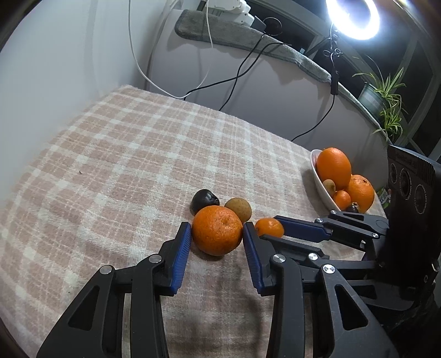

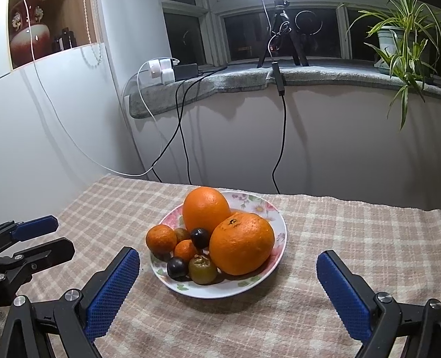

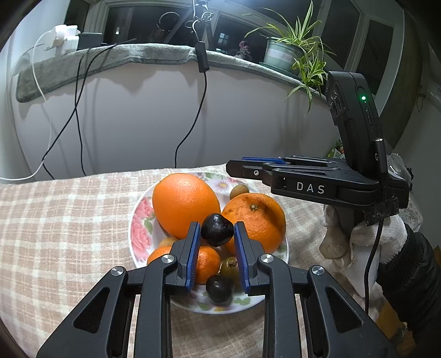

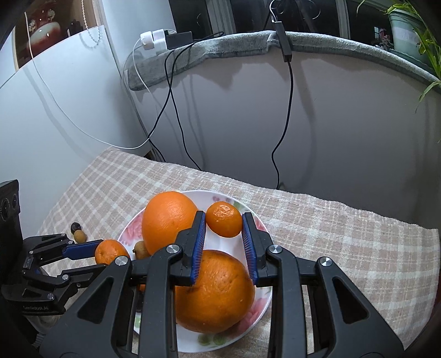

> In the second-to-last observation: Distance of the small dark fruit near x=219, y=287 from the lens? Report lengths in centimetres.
Around 12.1 cm
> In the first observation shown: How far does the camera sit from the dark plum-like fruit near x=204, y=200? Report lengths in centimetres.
Around 14.9 cm
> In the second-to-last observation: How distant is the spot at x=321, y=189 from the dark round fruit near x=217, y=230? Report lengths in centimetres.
Around 7.8 cm
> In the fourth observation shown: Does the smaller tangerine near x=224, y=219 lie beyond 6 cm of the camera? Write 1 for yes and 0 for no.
1
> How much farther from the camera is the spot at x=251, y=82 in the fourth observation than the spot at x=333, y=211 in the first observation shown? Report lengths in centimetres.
13.6 cm
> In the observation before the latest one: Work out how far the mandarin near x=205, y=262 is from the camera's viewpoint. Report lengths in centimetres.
Around 13.8 cm
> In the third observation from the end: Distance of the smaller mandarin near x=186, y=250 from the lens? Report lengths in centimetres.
Around 24.4 cm
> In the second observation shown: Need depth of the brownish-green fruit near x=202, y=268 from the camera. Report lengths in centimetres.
Around 21.9 cm
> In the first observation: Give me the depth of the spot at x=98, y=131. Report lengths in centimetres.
Around 17.1 cm
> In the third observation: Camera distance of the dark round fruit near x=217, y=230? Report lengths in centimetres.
Around 12.0 cm
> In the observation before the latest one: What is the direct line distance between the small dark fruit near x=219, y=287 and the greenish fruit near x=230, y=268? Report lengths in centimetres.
Around 2.3 cm
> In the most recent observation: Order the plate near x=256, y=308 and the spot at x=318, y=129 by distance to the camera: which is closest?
The plate near x=256, y=308
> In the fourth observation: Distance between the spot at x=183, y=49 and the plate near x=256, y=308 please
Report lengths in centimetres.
Around 41.0 cm
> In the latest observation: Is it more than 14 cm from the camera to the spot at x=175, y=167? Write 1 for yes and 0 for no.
1
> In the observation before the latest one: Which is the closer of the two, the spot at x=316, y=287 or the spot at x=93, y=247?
The spot at x=316, y=287
